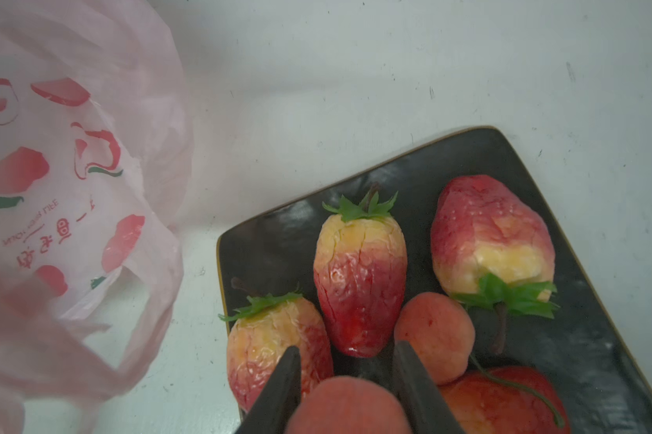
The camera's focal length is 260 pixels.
**Question:** If a grasp were aimed at the exact centre of this view, on which side of the gripper would the peach-orange ball be, right or left?
**Answer:** right

**Question:** If the peach-orange ball were nudged toward the picture's centre line, which way would it travel, left or right?
**Answer:** left

